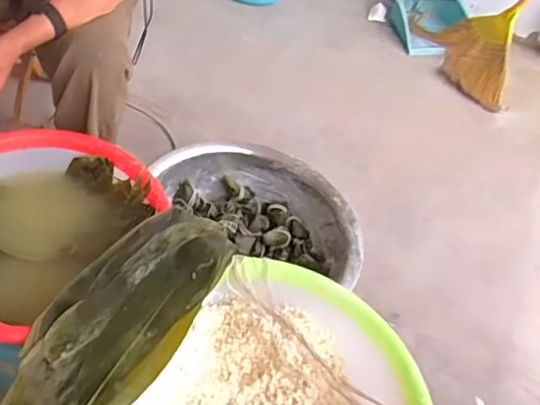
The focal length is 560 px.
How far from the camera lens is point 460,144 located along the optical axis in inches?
60.00

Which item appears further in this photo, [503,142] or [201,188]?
[503,142]

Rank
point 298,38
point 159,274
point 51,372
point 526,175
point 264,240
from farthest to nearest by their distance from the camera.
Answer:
1. point 298,38
2. point 526,175
3. point 264,240
4. point 159,274
5. point 51,372

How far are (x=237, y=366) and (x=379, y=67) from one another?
1.190m

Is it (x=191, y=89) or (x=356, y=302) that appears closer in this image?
(x=356, y=302)

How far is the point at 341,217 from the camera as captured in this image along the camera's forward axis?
1145 millimetres

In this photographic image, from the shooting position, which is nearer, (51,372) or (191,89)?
(51,372)

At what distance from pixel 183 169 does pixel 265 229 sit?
214 millimetres

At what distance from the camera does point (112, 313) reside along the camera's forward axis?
2.186 feet

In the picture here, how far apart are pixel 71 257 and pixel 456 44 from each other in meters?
1.409

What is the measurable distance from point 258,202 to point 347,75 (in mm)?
624

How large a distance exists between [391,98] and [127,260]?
109.2 centimetres

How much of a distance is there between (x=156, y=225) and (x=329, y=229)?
486 millimetres

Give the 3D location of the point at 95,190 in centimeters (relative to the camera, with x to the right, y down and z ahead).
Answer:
(-27.8, -1.9, 85.7)

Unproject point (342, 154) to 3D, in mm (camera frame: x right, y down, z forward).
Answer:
(170, -122, 1454)

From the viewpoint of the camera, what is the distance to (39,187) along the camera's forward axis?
33.26 inches

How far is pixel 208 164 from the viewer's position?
4.082 ft

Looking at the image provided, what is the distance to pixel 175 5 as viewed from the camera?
1725 mm

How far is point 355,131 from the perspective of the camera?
59.90 inches

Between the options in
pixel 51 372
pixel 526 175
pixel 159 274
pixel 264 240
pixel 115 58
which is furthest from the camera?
pixel 526 175

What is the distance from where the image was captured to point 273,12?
1.847 meters

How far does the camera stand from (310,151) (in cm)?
145.4

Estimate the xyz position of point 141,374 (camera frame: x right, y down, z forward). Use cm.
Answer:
(-14.7, 19.4, 62.5)
